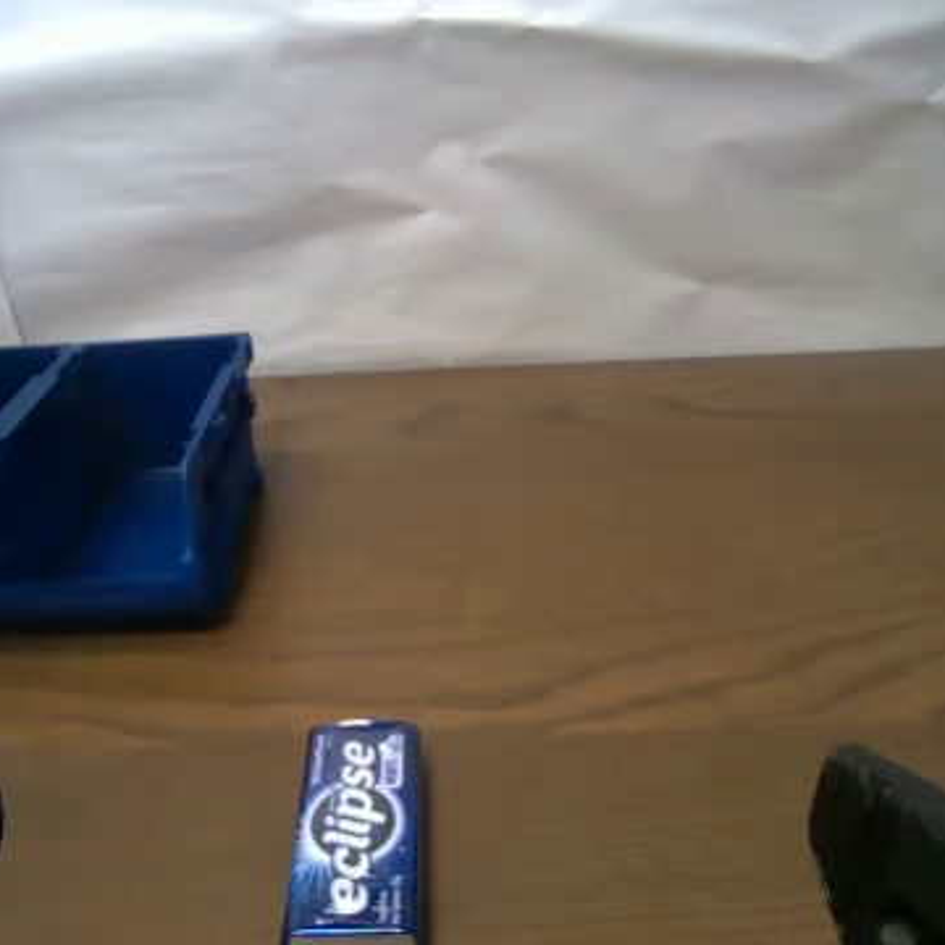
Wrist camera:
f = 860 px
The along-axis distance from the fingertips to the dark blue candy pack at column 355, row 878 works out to 0.09 meters.
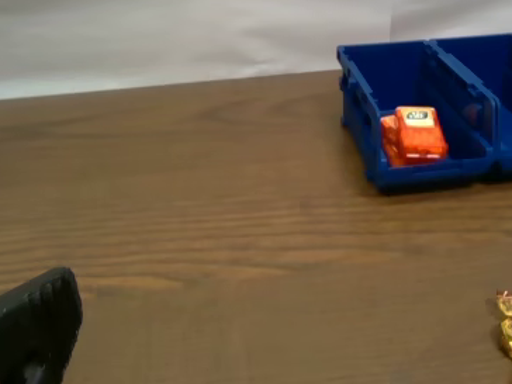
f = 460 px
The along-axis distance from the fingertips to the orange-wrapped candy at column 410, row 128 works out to 0.29 meters.
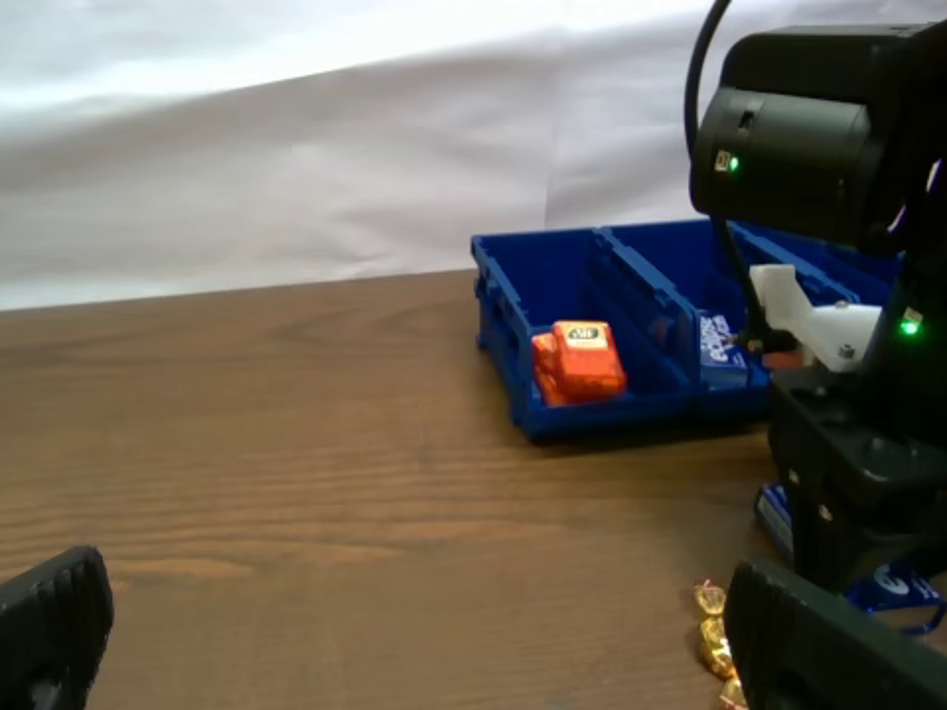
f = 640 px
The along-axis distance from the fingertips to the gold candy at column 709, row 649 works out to 0.12 meters.
